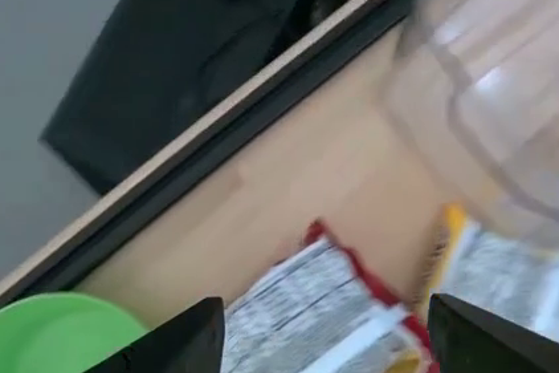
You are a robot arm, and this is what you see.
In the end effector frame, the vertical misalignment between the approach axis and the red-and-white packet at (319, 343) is sixty-eight millimetres down.
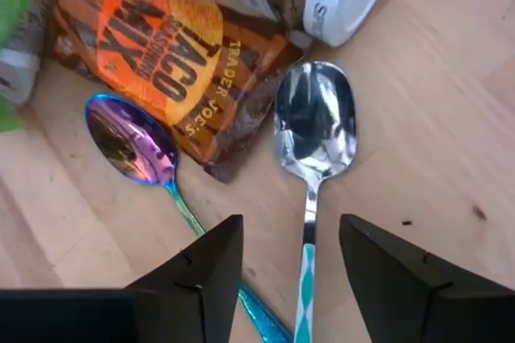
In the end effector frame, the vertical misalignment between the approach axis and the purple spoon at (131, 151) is twelve millimetres up.
